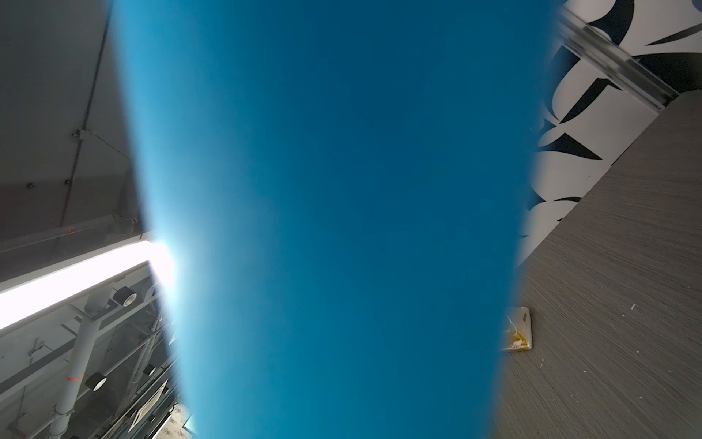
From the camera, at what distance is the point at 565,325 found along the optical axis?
45.9 centimetres

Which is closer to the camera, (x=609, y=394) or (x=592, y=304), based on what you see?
(x=609, y=394)

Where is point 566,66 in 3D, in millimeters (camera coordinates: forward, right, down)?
(565, 527, -334)

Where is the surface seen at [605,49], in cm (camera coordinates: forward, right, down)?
(52.6, 57.4, -34.5)

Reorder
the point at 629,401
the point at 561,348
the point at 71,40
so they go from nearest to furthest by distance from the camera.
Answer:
the point at 629,401
the point at 561,348
the point at 71,40

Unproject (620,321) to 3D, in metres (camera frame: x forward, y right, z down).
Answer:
(0.388, 0.449, 0.147)

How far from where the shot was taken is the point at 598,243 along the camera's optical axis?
1.587ft

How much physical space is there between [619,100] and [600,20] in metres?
0.177

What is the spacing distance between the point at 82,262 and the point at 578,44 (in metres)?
1.215

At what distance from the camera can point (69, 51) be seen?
1847 millimetres

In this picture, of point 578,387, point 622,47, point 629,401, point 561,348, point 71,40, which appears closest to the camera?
point 629,401

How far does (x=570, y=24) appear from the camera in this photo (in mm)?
527

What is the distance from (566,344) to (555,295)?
0.099m

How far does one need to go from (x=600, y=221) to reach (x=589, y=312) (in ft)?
0.627

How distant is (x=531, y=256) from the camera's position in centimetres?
61.8

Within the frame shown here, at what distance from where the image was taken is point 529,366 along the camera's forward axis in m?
0.477

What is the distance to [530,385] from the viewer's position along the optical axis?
45.7cm

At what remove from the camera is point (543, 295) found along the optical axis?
0.531 meters

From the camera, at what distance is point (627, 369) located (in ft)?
1.157

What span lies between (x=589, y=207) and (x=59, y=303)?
45.52 inches

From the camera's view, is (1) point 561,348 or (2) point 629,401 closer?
(2) point 629,401

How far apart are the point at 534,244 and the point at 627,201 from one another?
0.218 m
